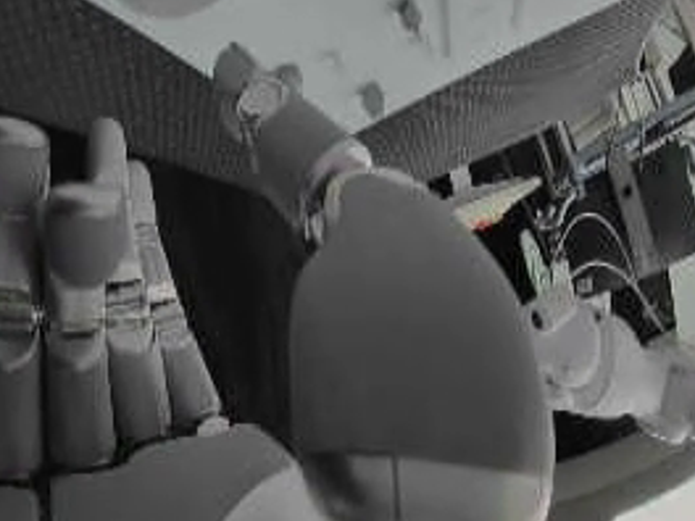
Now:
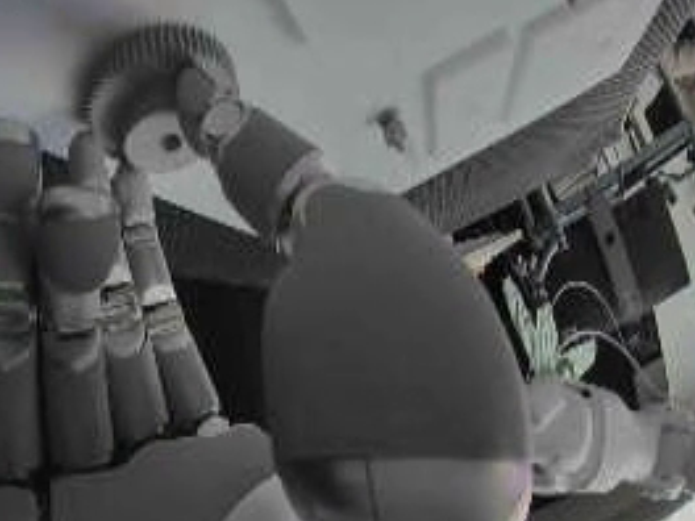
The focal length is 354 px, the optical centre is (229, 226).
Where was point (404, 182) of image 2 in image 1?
[422, 84]
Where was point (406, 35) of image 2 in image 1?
out of view
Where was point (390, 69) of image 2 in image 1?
out of view
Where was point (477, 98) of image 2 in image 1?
out of view
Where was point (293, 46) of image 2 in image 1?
out of view
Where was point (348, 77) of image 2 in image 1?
out of view
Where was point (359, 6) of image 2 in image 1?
out of view
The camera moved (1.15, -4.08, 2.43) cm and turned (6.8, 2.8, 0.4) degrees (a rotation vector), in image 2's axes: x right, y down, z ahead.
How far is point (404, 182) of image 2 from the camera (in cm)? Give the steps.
In image 1: (422, 84)
Lens distortion: too large to triangulate
Estimated depth ~ 29.8 cm
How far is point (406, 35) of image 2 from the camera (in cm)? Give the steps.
In image 1: out of view, so can't triangulate
Estimated depth ~ 13.7 cm
